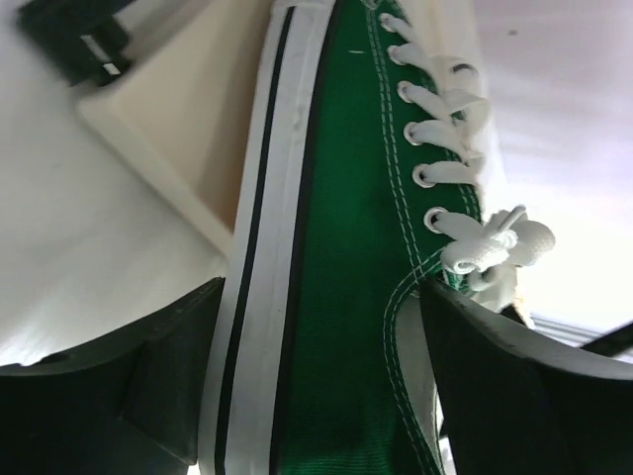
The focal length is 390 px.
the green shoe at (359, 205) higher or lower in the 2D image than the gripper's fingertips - higher
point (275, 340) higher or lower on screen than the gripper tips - lower
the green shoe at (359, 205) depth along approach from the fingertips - 1.2cm
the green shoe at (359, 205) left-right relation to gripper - right
